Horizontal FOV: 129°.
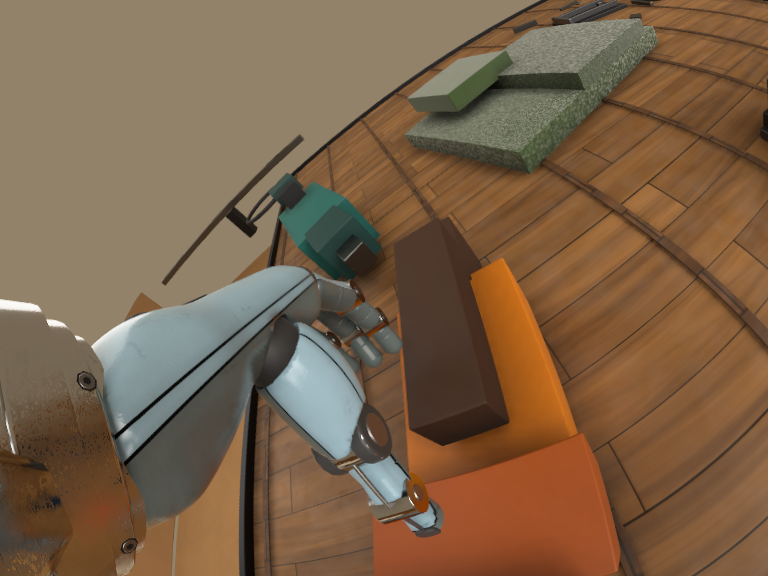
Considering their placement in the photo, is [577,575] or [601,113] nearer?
[577,575]

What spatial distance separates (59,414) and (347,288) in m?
0.17

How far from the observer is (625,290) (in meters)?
0.32

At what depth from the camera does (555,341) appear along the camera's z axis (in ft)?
1.14

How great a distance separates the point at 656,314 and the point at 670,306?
0.063 feet

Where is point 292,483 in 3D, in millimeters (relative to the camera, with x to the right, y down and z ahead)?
(-141, 300, 454)

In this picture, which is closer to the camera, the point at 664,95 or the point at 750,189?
the point at 750,189

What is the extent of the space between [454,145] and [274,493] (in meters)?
0.77

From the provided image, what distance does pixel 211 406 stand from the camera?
61 millimetres

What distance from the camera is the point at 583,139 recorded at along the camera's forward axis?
19.85 inches

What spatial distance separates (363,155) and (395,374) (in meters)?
0.94

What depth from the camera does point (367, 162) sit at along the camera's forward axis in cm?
110.4

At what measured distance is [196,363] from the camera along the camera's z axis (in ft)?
0.21

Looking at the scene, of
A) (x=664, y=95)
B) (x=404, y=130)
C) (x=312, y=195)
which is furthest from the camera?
(x=404, y=130)

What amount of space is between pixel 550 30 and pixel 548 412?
1.02m

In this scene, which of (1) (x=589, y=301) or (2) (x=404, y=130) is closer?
(1) (x=589, y=301)

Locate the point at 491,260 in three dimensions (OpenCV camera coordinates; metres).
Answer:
(0.158, -0.040, 0.485)

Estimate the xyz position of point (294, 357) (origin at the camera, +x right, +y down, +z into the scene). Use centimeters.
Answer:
(-2.8, 2.1, 10.2)

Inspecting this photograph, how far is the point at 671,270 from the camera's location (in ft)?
0.95

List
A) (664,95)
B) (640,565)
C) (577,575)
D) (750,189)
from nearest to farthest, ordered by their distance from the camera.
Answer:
(577,575) → (640,565) → (750,189) → (664,95)

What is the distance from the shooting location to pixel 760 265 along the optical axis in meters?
0.21

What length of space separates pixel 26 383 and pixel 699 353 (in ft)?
1.34

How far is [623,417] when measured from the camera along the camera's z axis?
0.25m
